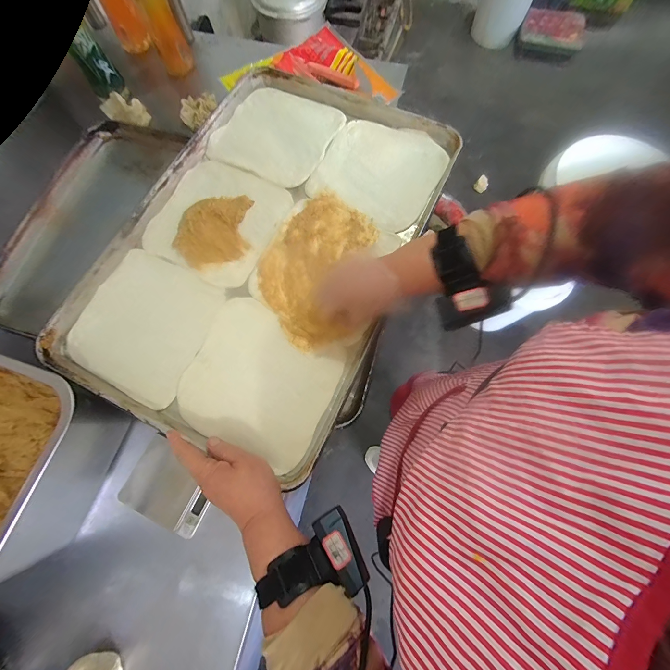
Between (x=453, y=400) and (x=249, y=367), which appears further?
(x=249, y=367)

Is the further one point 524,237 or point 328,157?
point 328,157

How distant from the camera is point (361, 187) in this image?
49.9 cm

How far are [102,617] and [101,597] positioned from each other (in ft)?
0.081

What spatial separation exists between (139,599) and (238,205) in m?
0.592

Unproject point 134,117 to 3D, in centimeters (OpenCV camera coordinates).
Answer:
(-41.7, -45.4, 63.9)

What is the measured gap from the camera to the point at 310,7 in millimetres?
1150

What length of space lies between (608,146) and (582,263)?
0.796 m

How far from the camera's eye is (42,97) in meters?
0.737

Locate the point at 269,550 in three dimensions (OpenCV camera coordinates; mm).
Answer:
(-62, 205, 292)

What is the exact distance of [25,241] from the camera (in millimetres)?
497

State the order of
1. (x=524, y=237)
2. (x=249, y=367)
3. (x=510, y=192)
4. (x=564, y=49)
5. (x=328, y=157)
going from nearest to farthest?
(x=524, y=237)
(x=249, y=367)
(x=328, y=157)
(x=510, y=192)
(x=564, y=49)

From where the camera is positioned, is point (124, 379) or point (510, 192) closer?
point (124, 379)

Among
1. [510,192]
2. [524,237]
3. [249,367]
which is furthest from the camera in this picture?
[510,192]

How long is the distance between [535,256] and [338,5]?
1515 millimetres

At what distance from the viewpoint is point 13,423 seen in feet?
1.375

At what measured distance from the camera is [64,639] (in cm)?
44.5

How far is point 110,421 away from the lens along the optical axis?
0.439 m

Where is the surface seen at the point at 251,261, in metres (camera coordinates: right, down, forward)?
(-0.124, -0.110, 0.457)

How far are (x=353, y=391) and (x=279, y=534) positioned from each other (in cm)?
19.6

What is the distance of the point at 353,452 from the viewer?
1210mm

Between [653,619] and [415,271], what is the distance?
271 millimetres

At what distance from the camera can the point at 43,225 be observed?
503 millimetres
